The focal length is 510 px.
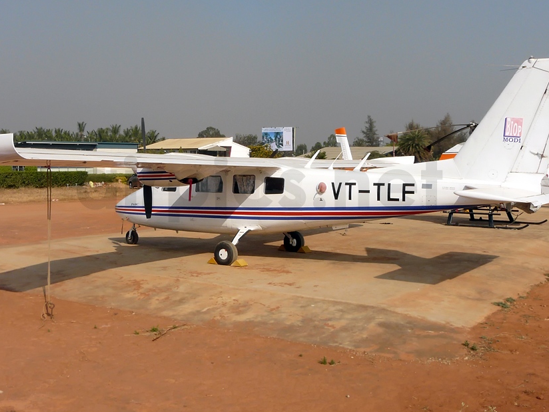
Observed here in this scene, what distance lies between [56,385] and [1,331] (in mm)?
2689

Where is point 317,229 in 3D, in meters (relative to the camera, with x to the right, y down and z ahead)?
(1.72, 0.95, 20.74)

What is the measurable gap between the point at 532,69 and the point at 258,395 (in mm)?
9507

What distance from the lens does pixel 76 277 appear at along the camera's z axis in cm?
1198

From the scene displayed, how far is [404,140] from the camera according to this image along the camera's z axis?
72.3 meters

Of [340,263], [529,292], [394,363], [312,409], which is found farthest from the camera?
[340,263]

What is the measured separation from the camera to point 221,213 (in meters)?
14.1

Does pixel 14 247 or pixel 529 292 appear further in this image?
pixel 14 247

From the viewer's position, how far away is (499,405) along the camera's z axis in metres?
5.57

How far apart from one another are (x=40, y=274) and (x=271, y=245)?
7117mm

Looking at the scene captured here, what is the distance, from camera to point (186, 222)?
14875mm

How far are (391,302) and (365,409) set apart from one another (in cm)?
433

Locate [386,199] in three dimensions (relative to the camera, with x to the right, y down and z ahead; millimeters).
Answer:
(2687, -154, 12488)

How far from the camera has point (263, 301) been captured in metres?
9.80

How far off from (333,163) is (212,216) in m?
5.65

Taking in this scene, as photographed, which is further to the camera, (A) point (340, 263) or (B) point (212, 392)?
(A) point (340, 263)

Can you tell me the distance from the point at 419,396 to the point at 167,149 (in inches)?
2437

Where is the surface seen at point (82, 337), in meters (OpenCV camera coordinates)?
(-2.97, 2.02, 7.91)

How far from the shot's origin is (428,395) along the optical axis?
19.2 feet

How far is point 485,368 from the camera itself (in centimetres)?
663

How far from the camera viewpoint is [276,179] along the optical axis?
13629mm

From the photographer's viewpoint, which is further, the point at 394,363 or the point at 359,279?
the point at 359,279

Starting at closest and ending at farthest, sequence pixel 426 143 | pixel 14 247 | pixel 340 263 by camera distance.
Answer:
pixel 340 263, pixel 14 247, pixel 426 143
